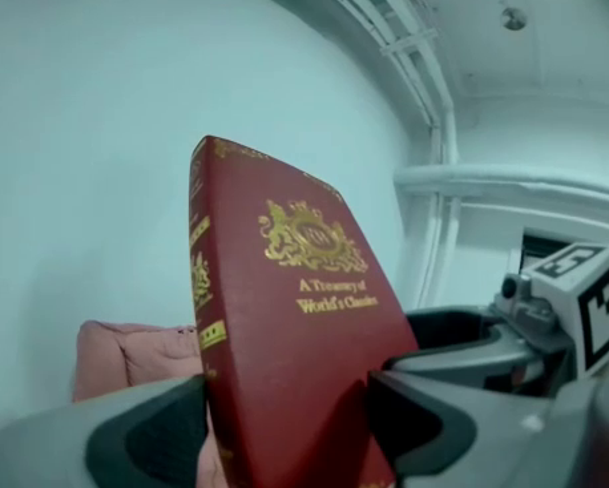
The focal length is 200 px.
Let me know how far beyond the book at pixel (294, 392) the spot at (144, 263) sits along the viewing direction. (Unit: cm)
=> 54.8
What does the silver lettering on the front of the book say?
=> The lettering is gold rather than silver, and it reads "A Treasury of World's Classics".
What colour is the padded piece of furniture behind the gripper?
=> The padded piece of furniture is pink.
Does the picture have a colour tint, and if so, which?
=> Yes, a blue-green tint.
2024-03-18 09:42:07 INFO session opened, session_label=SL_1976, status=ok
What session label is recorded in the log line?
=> SL_1976
